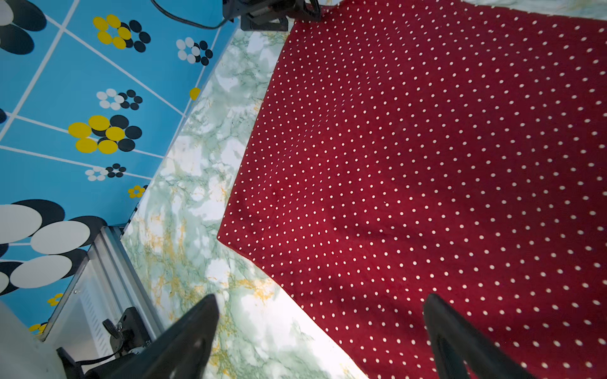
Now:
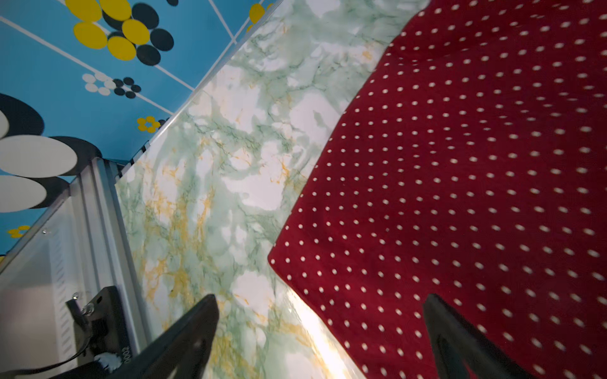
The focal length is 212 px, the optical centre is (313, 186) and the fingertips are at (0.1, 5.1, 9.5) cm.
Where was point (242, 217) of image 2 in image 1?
[204, 229]
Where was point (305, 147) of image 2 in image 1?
[232, 174]
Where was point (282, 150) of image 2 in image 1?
[220, 180]
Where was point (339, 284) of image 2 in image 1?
[258, 239]
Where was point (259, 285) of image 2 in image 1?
[220, 266]
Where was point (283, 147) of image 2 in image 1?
[220, 178]
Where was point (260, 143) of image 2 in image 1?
[207, 180]
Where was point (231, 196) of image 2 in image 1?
[196, 219]
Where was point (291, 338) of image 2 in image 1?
[242, 288]
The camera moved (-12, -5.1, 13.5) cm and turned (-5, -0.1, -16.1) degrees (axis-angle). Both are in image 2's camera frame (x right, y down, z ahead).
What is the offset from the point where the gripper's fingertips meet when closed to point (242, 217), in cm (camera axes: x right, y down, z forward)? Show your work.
Match in image 1: (204, 229)
Lens distortion: small
With the camera's turn undone = (204, 229) rotated by (5, 0.1, 16.1) degrees = (200, 179)
Disparity in x = 200 - 242 = -42 px
Pixels from centre = 200 - 313 = -113 px
Depth = (focal length × move right - pixels from centre × move ahead) / disparity = (212 × (-12) - (-113) × 13.5) / (-42) = (-2544 - (-1525.5)) / (-42) = -1018.5 / (-42) = 24.2 cm
Right of the camera = (x - centre x) × depth / focal length = (242 - 313) × 24.2 / 212 = -8.1 cm
Down from the camera = (y - centre y) × depth / focal length = (217 - 186) × 24.2 / 212 = 3.5 cm
Offset = (right, down, depth) - fingertips = (-8.1, 3.5, 24.2) - (0.1, 5.1, 9.5) = (-8.2, -1.6, 14.7) cm
Would closing now pinch that exact spot? no
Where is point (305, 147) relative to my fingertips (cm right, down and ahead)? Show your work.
Match in image 1: (232, 174)
Lens distortion: small
With the camera's turn undone = (232, 174) rotated by (5, 0.1, 16.1) degrees = (241, 133)
Disparity in x = 241 - 305 = -64 px
Pixels from centre = 241 - 313 = -72 px
Depth = (focal length × move right - pixels from centre × move ahead) / disparity = (212 × (-12) - (-72) × 13.5) / (-64) = (-2544 - (-972)) / (-64) = -1572 / (-64) = 24.6 cm
Right of the camera ≈ -0.9 cm
Down from the camera ≈ -4.1 cm
Offset = (right, down, depth) - fingertips = (-0.9, -4.1, 24.6) - (0.1, 5.1, 9.5) = (-1.0, -9.2, 15.1) cm
Would closing now pinch that exact spot? no
